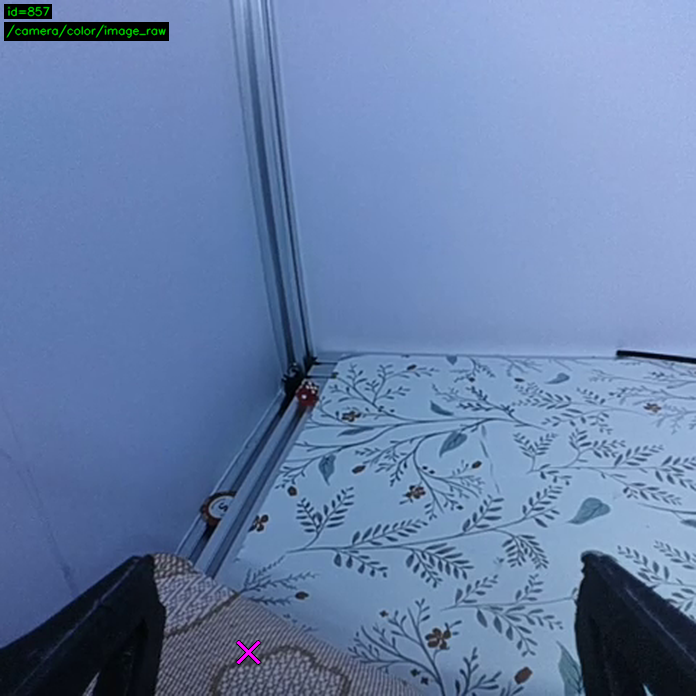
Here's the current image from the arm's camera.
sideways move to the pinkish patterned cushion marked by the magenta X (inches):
left by 1.5
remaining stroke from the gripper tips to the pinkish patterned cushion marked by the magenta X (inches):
0.7
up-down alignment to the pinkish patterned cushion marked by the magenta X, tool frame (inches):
down by 2.6
